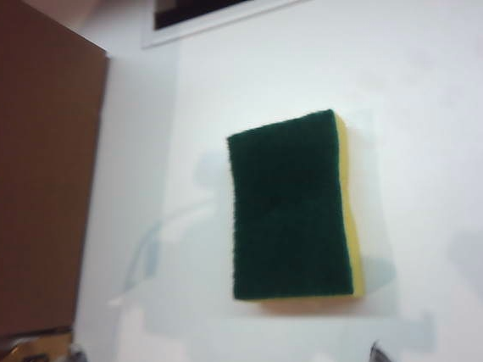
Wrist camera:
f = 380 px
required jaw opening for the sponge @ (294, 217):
6.8 cm.
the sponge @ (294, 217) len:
10.1 cm.
